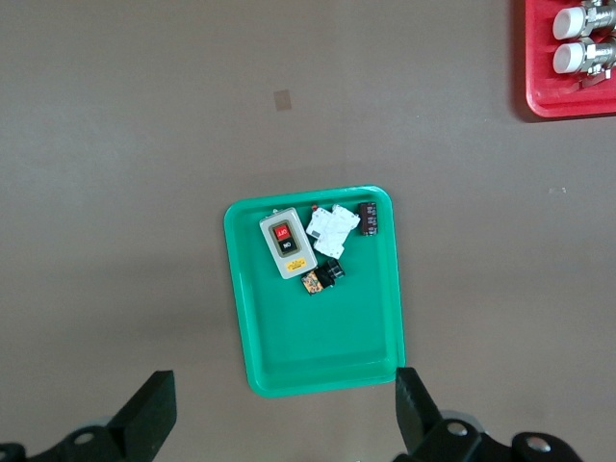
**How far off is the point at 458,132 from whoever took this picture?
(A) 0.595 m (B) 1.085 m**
(A)

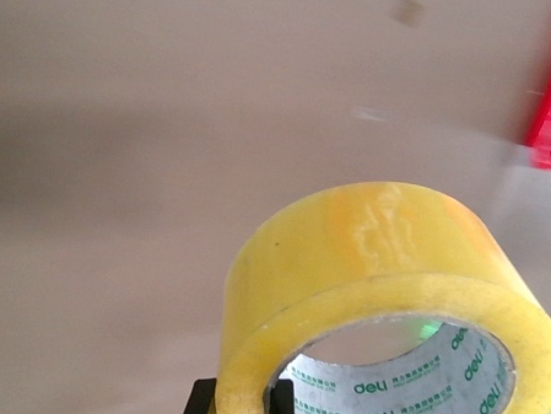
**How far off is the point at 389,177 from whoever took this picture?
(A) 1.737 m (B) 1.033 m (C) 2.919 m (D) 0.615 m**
(D)

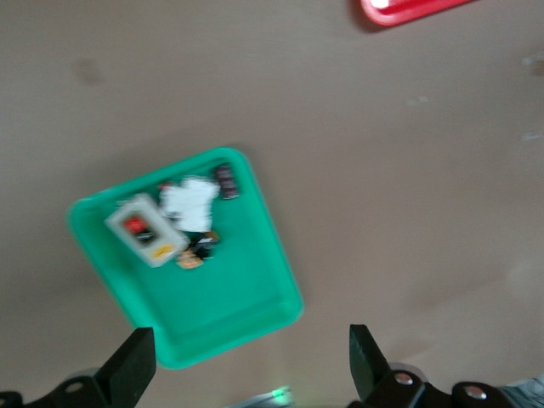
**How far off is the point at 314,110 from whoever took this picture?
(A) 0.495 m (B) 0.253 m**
(A)

